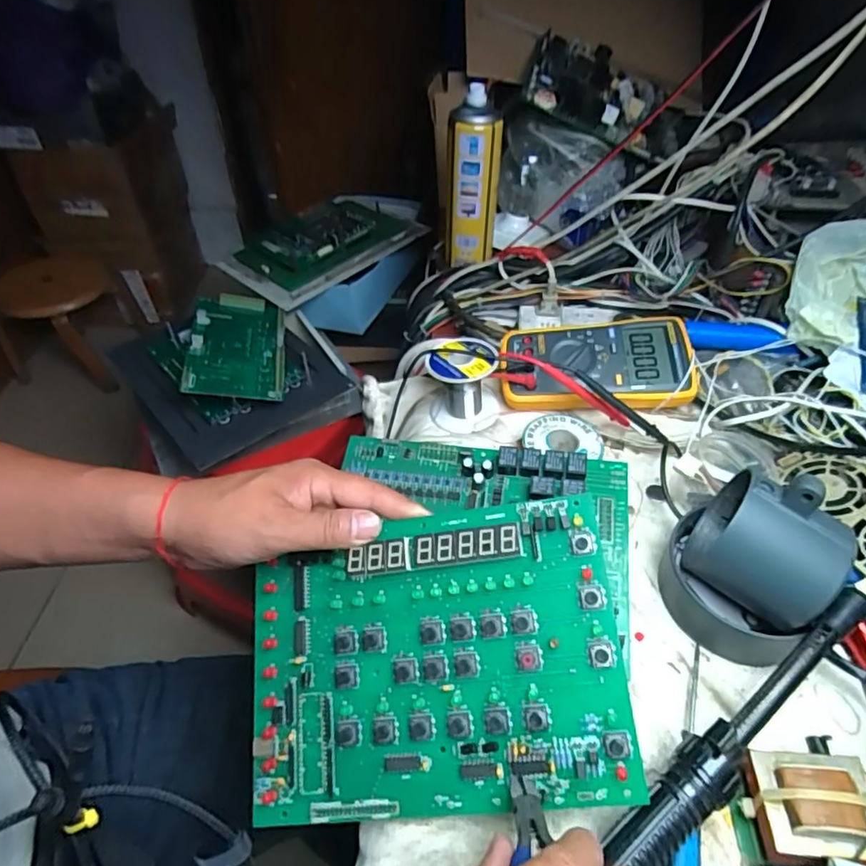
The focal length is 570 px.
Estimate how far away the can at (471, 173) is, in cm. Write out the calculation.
Opposite edges: (475, 80), (470, 264)
Physical span ≈ 23.1 cm
Span in pixels = √((475 − 470)² + (264 − 80)²) = 184 px
Depth = focal length × physical span / span in pixels = 570 × 23.1 / 184 = 71.6 cm
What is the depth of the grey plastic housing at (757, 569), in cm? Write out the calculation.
Opposite edges: (823, 486), (687, 636)
Physical span ≈ 13.5 cm
Span in pixels = √((823 − 687)² + (636 − 486)²) = 202 px
Depth = focal length × physical span / span in pixels = 570 × 13.5 / 202 = 38.1 cm
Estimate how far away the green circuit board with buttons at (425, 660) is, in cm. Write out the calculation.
Opposite edges: (253, 660), (625, 660)
Physical span ≈ 21.3 cm
Span in pixels = 625 − 253 = 372 px
Depth = focal length × physical span / span in pixels = 570 × 21.3 / 372 = 32.6 cm
